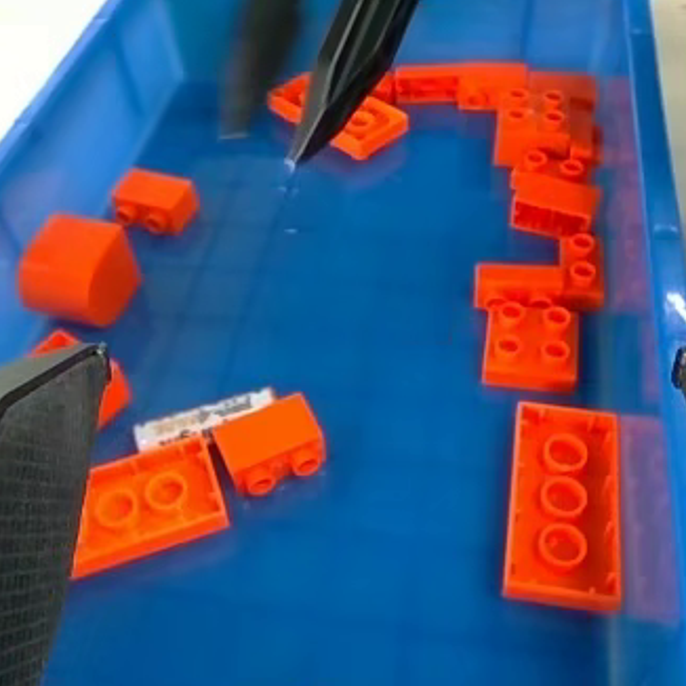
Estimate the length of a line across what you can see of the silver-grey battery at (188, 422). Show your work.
Actual size ≈ 4.4 cm
Endpoints: (136, 438), (273, 398)
Size in the image = √((273 - 136)² + (438 - 398)²) = 143 px
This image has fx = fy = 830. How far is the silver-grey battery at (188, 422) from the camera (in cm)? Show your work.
Distance = focal length · actual size / size in the image = 830 · 4.4 / 143 = 25.5 cm
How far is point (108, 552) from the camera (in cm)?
22.8
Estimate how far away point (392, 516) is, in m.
0.240
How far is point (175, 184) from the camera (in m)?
0.326
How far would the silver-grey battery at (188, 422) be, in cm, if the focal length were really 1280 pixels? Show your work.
Distance = focal length · actual size / size in the image = 1280 · 4.4 / 143 = 39.4 cm
